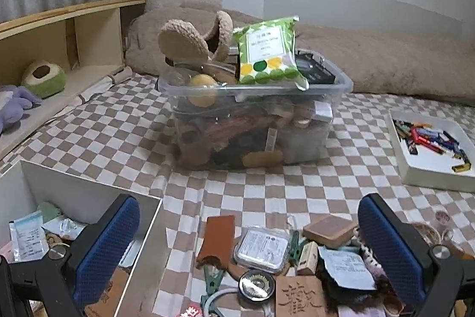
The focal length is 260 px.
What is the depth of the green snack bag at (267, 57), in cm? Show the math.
Actual span ≈ 10.2 cm
Edges: (240, 62), (294, 54)
Span in pixels = √((294 − 240)² + (62 − 54)²) = 55 px
Depth = focal length × actual span ÷ span in pixels = 260 × 10.2 ÷ 55 = 48.2 cm
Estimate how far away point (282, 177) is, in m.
0.538
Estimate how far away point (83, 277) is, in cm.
6.2
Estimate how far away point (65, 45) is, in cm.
90.8
